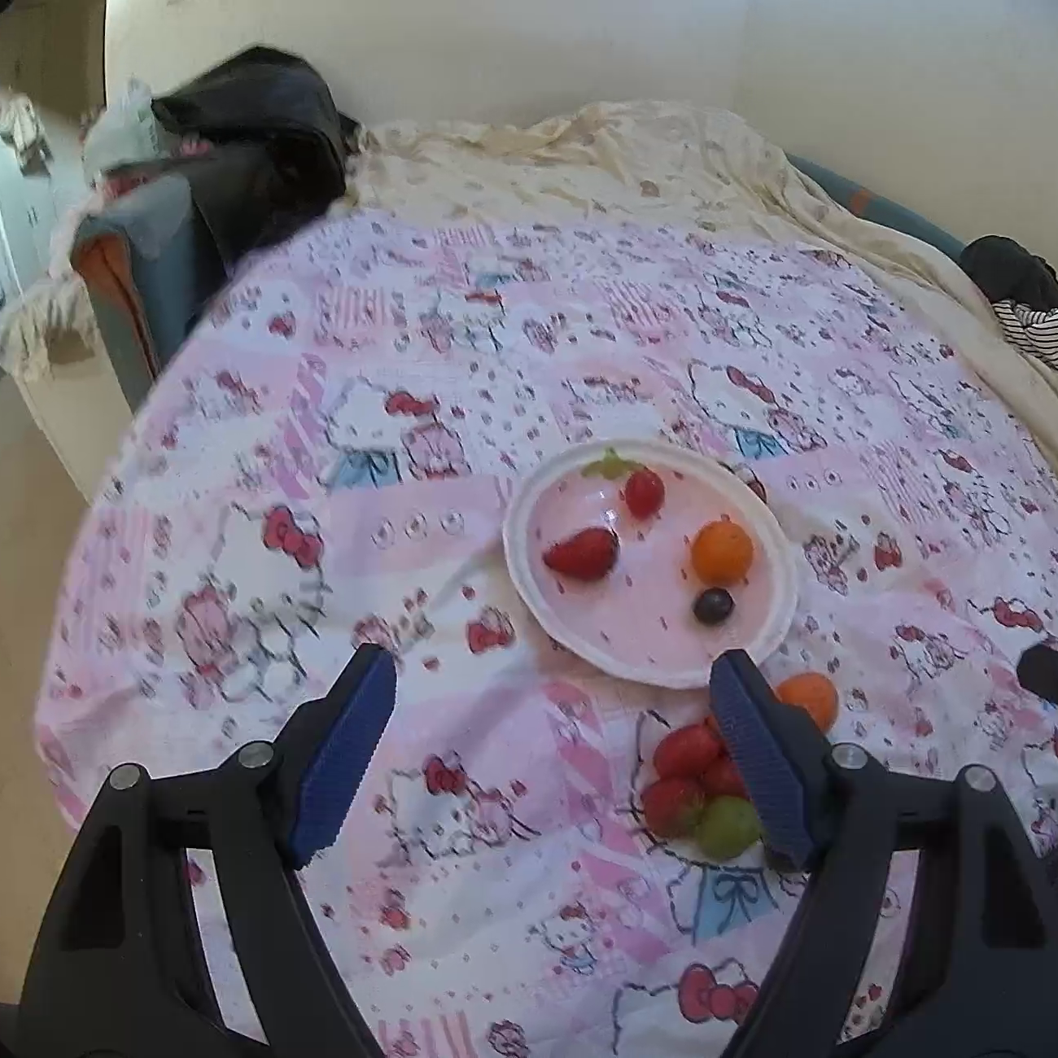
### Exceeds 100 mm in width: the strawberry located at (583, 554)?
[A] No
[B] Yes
[A] No

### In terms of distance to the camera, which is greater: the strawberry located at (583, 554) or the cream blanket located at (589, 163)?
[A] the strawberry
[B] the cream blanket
[B] the cream blanket

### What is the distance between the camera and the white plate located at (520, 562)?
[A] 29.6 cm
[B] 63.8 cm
[A] 29.6 cm

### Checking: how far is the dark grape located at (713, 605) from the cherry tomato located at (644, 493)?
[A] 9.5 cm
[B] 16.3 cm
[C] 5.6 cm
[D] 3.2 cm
[A] 9.5 cm

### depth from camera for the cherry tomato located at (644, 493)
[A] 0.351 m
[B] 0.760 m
[A] 0.351 m

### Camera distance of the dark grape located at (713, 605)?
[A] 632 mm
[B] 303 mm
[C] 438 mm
[B] 303 mm

